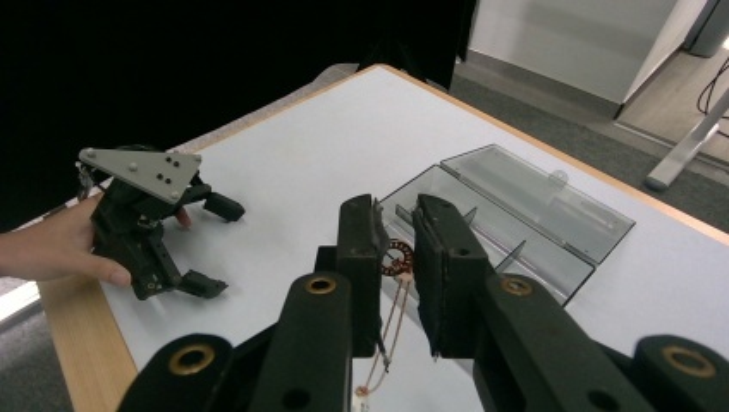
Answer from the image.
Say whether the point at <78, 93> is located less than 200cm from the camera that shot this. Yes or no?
yes

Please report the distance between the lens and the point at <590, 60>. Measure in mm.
1553mm

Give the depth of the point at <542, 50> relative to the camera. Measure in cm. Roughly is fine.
168cm

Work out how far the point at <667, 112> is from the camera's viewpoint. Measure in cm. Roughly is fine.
161cm

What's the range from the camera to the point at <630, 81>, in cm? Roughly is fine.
148cm

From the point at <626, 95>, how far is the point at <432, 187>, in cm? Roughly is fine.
154cm

